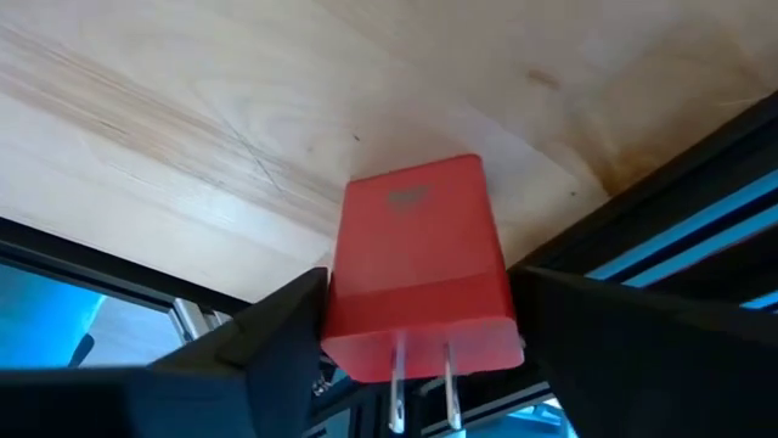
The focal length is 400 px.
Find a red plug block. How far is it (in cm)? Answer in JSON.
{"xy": [418, 231], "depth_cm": 10.5}
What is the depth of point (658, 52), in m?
0.094
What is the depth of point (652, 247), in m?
0.119
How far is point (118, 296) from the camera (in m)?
0.178
